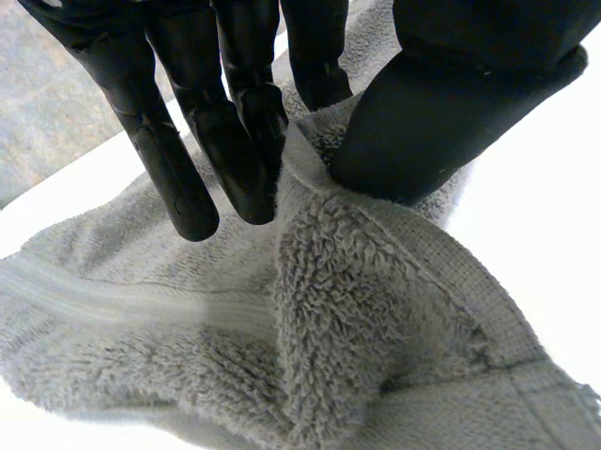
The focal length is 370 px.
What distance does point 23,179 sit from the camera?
25.46 inches

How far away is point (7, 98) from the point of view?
593mm

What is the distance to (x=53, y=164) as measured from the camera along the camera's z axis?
2.151ft

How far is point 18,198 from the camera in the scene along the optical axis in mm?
644

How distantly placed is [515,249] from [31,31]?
2.393 feet

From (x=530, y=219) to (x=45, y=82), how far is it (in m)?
0.72

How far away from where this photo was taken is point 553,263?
28.5 centimetres

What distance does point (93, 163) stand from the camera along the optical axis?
623mm

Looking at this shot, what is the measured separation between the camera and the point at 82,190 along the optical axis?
1.893 ft

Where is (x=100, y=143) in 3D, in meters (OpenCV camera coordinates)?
(-0.368, -0.155, 0.671)

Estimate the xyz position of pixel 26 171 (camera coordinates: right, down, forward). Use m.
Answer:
(-0.484, -0.101, 0.644)

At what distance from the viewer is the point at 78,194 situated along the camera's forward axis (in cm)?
57.4

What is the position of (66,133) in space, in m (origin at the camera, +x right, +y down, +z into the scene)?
(-0.415, -0.167, 0.644)

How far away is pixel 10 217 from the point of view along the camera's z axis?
1.856ft

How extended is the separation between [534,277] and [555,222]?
0.06 meters

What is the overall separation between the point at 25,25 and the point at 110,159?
230 mm
